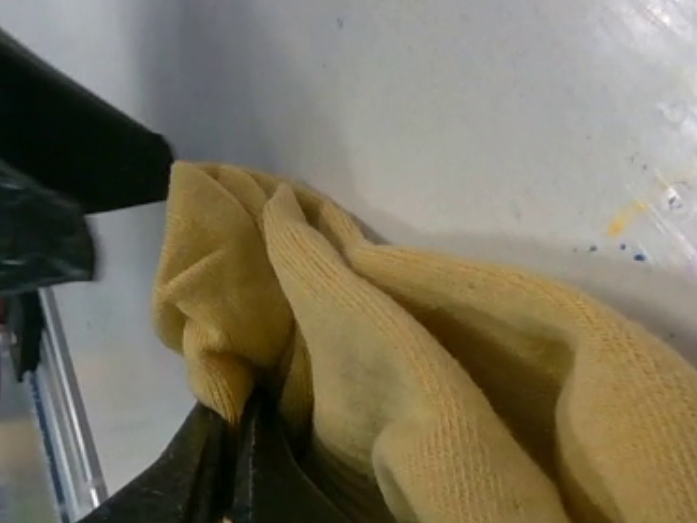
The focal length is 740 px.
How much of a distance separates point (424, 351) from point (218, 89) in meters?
0.10

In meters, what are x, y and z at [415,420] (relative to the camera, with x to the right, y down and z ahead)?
(0.008, 0.019, 0.089)

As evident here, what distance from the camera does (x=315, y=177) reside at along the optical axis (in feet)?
0.46

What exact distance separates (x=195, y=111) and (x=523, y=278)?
0.389 ft

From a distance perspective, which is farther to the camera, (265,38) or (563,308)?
(265,38)

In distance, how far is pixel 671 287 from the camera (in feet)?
0.27

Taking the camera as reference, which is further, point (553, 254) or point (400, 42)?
point (400, 42)

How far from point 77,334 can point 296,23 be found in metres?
0.23

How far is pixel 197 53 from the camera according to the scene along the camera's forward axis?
0.596 feet

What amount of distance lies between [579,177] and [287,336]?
60 mm

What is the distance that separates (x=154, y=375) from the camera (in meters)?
0.23

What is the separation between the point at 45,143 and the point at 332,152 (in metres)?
0.07

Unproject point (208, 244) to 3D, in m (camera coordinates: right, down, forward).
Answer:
(-0.025, -0.003, 0.130)

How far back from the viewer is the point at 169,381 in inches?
8.62

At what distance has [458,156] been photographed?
0.11 m

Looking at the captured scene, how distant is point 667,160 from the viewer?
0.08 m

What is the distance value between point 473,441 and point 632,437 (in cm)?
1.8

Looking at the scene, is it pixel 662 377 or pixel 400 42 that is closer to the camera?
pixel 662 377

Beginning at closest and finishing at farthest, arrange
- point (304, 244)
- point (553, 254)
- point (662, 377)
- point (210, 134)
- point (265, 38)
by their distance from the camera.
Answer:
point (662, 377) < point (553, 254) < point (304, 244) < point (265, 38) < point (210, 134)

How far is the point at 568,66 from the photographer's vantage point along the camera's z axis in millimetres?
91

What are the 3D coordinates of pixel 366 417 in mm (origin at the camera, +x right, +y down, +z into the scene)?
(2, 22, 105)

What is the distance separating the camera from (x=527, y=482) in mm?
81

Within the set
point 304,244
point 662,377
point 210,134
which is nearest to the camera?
point 662,377
